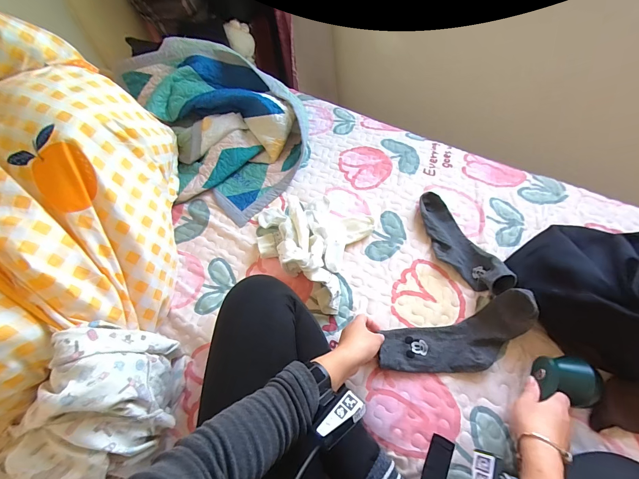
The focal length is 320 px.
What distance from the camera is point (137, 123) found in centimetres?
57.1

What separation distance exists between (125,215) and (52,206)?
90 millimetres

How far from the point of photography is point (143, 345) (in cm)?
48.3

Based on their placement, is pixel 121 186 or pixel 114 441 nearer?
pixel 114 441

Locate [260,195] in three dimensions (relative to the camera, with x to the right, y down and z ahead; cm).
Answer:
(-14.3, -10.7, 77.2)

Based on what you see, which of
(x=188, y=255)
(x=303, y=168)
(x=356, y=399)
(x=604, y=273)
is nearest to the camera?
(x=356, y=399)

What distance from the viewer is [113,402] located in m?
0.402

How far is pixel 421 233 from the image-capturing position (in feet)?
2.189

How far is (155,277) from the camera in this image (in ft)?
1.750

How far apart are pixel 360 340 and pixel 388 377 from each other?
119 millimetres

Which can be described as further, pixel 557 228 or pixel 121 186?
pixel 557 228

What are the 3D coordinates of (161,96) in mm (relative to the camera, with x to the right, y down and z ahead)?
(-411, -374, 825)

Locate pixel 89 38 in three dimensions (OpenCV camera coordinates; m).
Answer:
(-0.805, -0.706, 1.110)

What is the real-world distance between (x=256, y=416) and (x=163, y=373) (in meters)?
0.226

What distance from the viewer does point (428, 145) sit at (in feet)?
2.698

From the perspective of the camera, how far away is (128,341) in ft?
1.529

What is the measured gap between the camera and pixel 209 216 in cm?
74.9

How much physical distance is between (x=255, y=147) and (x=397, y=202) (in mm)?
386

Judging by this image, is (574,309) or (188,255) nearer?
(574,309)

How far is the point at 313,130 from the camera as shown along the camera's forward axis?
88.6 cm

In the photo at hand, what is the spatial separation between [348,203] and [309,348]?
1.216ft

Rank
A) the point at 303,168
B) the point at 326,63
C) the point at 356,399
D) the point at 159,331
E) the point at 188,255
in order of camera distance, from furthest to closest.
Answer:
1. the point at 326,63
2. the point at 303,168
3. the point at 188,255
4. the point at 159,331
5. the point at 356,399

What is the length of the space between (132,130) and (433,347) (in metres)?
0.637
